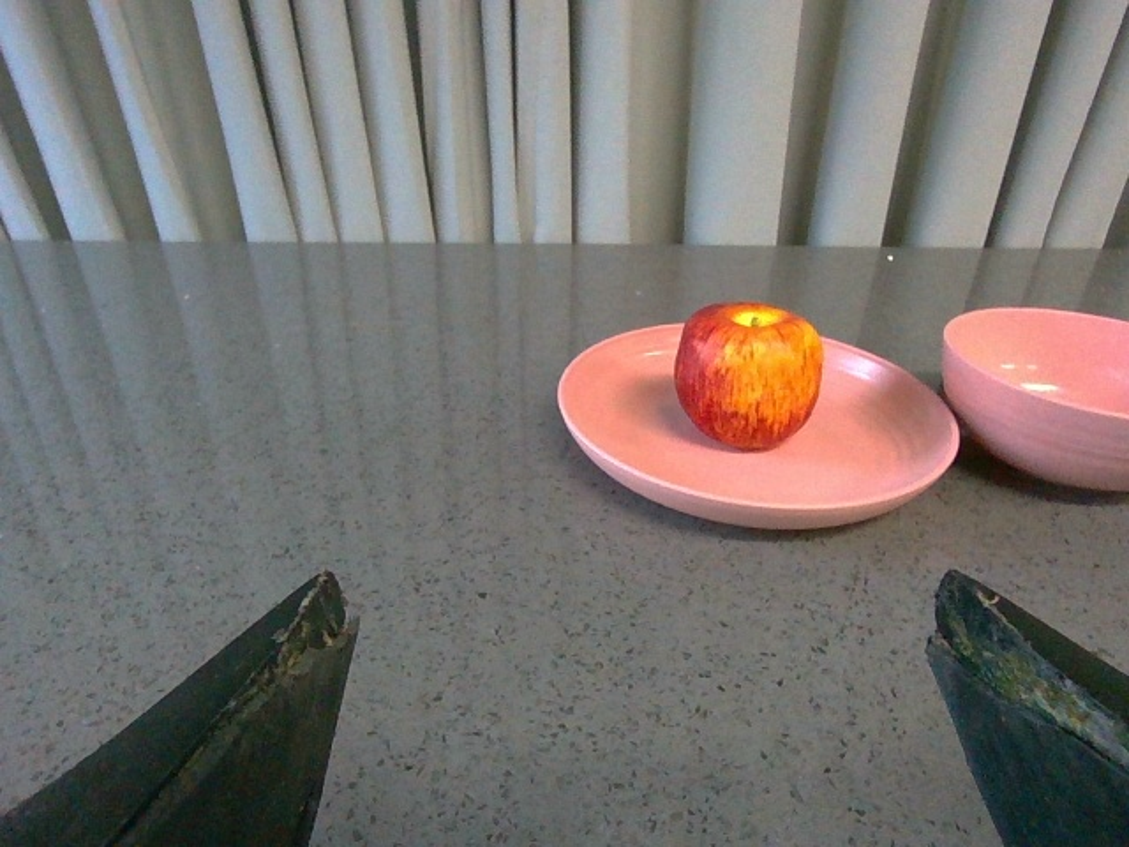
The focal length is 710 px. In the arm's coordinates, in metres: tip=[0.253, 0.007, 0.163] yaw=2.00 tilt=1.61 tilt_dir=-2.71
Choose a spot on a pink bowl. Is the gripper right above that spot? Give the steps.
Pink bowl: pixel (1020, 410)
Where the gripper would land: below the image
Gap right in the image ≈ 0.192 m
Gap up in the image ≈ 0.193 m
Image right, in the arm's axes = (cos(yaw), sin(yaw)) = (cos(2.00), sin(2.00)) = (-0.416, 0.909)
Image up, in the arm's axes = (-sin(yaw), cos(yaw)) = (-0.909, -0.416)
Move = gap right * image right + gap up * image up = 0.192 * (-0.416, 0.909) + 0.193 * (-0.909, -0.416) = (-0.255, 0.094) m
Target = tip + move = (0.253, 0.007) + (-0.255, 0.094) = (-0.002, 0.101) m
Length of the move = sqrt((-0.255)^2 + 0.094^2) = 0.272 m
Lined up (within 0.02 m)? 0.272 >= 0.02, so no
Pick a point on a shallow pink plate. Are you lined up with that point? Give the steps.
Shallow pink plate: pixel (879, 440)
Where the gripper would land: below the image
Gap right in the image ≈ 0.154 m
Gap up in the image ≈ 0.233 m
Image right, in the arm's axes = (cos(yaw), sin(yaw)) = (cos(2.00), sin(2.00)) = (-0.416, 0.909)
Image up, in the arm's axes = (-sin(yaw), cos(yaw)) = (-0.909, -0.416)
Move = gap right * image right + gap up * image up = 0.154 * (-0.416, 0.909) + 0.233 * (-0.909, -0.416) = (-0.276, 0.043) m
Target = tip + move = (0.253, 0.007) + (-0.276, 0.043) = (-0.023, 0.050) m
Length of the move = sqrt((-0.276)^2 + 0.043^2) = 0.279 m
Lined up (within 0.02 m)? 0.279 >= 0.02, so no
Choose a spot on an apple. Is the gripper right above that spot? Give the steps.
Apple: pixel (750, 357)
Where the gripper would land: below the image
Gap right in the image ≈ 0.077 m
Gap up in the image ≈ 0.218 m
Image right, in the arm's axes = (cos(yaw), sin(yaw)) = (cos(2.00), sin(2.00)) = (-0.416, 0.909)
Image up, in the arm's axes = (-sin(yaw), cos(yaw)) = (-0.909, -0.416)
Move = gap right * image right + gap up * image up = 0.077 * (-0.416, 0.909) + 0.218 * (-0.909, -0.416) = (-0.230, -0.021) m
Target = tip + move = (0.253, 0.007) + (-0.230, -0.021) = (0.023, -0.014) m
Length of the move = sqrt((-0.230)^2 + (-0.021)^2) = 0.231 m
Lined up (within 0.02 m)? 0.231 >= 0.02, so no
